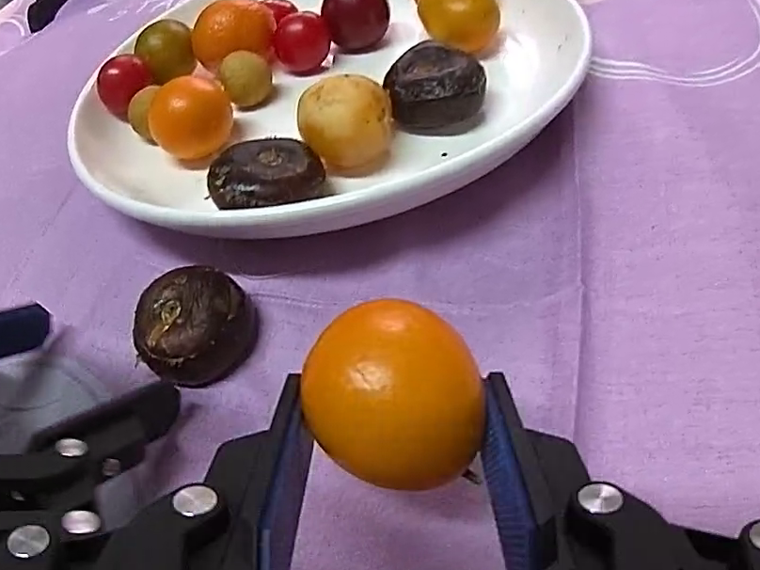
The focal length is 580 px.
Input: For the orange fruit at pixel <391, 393>, is its width over 2 inches?
Output: No.
Input: Is the orange fruit at pixel <391, 393> farther from the camera than the purple cloth at pixel <736, 243>, or is it the other way around? Tell me briefly.
Output: Probably the purple cloth.
Input: Let me know the depth of the small red tomato at pixel <277, 8>. Tell me briefly.
Output: It's roughly 12.0 inches from the lens.
